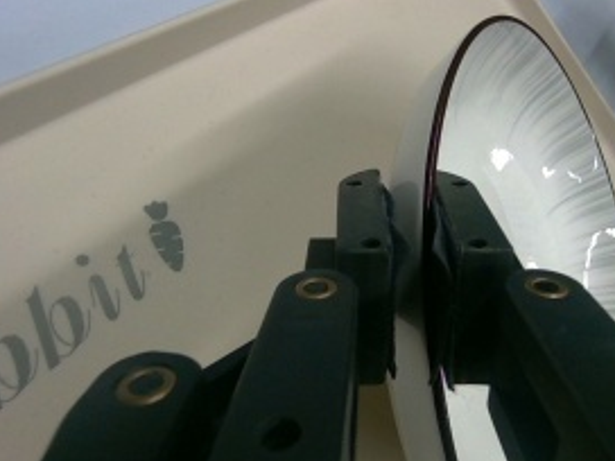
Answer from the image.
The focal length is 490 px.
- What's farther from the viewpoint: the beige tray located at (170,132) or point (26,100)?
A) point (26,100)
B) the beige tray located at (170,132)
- B)
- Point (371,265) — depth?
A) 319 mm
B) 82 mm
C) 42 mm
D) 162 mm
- B)
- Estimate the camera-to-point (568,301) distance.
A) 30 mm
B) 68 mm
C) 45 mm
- B)
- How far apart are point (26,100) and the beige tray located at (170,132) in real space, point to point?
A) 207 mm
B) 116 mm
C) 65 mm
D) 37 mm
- D)
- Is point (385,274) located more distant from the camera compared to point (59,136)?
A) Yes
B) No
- B)
